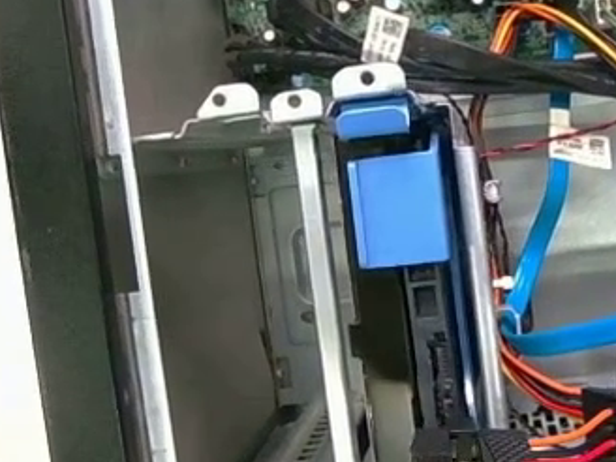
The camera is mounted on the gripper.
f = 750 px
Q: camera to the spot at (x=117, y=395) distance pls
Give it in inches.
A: 7.1
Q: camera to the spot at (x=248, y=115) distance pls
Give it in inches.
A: 7.3
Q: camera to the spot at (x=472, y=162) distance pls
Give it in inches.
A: 7.1
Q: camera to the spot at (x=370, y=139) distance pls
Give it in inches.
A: 7.0
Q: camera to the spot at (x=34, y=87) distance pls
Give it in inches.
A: 6.9
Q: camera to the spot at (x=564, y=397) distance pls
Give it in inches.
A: 7.5
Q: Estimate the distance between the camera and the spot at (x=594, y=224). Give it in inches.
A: 12.5
